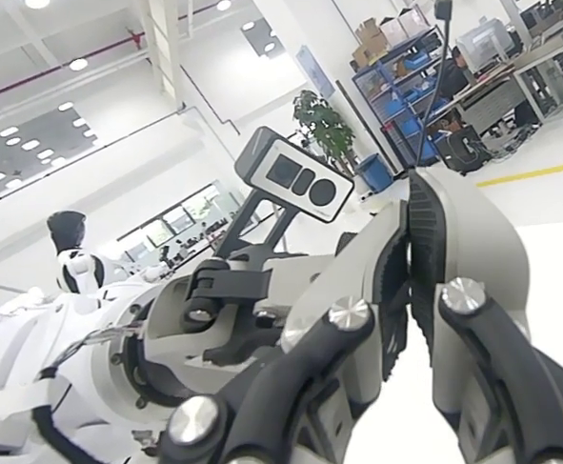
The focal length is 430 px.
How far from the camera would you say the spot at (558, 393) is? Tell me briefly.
0.062 metres, roughly.
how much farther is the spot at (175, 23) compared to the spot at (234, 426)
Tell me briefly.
Looks like 6.506 metres.
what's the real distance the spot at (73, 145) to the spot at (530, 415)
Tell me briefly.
Just about 8.144 metres.
